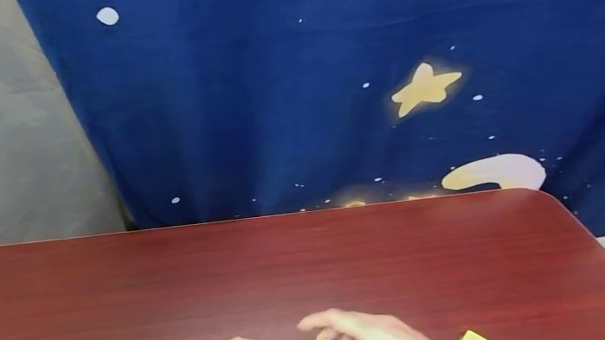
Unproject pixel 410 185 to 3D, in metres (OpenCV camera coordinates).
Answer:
(0.151, 0.027, 0.628)

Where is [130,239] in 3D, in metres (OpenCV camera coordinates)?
(-0.244, 0.109, 0.546)

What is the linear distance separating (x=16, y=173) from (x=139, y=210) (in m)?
0.16

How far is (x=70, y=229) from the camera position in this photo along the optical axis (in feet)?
1.71

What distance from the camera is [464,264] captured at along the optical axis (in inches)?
22.27

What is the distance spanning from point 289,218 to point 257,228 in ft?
0.16

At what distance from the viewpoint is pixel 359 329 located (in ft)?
1.11

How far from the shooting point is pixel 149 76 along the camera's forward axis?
0.39 metres

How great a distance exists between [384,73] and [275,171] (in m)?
0.18

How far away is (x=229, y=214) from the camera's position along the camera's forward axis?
58.4 centimetres

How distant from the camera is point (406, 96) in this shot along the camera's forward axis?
1.652 feet

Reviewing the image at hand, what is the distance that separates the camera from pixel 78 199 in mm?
481

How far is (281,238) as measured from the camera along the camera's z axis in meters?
0.56

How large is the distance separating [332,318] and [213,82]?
27.3 cm

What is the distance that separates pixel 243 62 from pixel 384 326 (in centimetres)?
29.4

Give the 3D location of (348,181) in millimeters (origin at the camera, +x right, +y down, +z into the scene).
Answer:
(60, 18, 585)

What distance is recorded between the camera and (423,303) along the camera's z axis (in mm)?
513
